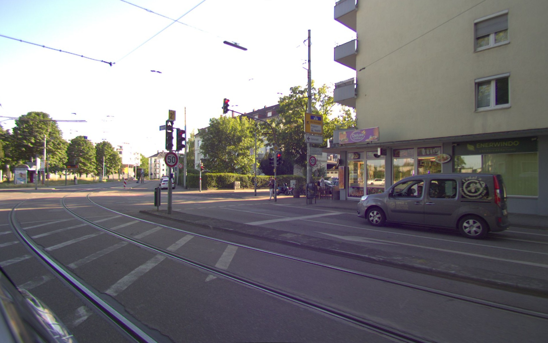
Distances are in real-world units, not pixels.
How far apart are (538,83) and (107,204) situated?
20628 millimetres

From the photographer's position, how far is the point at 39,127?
172 ft

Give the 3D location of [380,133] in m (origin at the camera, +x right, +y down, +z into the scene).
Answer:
(6.20, -2.00, 15.88)

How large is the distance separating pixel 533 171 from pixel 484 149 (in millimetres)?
1900

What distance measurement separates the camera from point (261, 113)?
60.3 m

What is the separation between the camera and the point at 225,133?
129 feet

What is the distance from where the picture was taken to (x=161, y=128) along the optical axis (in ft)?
37.6

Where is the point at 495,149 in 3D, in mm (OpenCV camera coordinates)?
(10061, -908, 12690)

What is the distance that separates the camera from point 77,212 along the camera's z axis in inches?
467

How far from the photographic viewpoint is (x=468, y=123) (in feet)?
43.9

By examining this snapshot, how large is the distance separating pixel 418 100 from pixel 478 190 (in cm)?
888

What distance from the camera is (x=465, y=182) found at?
25.6 feet

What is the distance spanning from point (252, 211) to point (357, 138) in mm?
7585

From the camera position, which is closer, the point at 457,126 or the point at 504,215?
the point at 504,215

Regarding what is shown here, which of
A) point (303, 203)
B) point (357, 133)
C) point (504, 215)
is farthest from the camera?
point (303, 203)

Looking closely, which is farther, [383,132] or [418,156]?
[383,132]

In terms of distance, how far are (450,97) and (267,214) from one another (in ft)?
34.8

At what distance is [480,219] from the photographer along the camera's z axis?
7.45 m

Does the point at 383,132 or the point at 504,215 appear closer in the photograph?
the point at 504,215

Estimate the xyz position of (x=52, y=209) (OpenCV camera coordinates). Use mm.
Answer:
(-9651, 1691, 12625)

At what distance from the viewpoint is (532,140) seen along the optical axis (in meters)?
11.8

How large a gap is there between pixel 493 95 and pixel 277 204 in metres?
11.6

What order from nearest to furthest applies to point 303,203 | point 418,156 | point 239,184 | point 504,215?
point 504,215, point 418,156, point 303,203, point 239,184
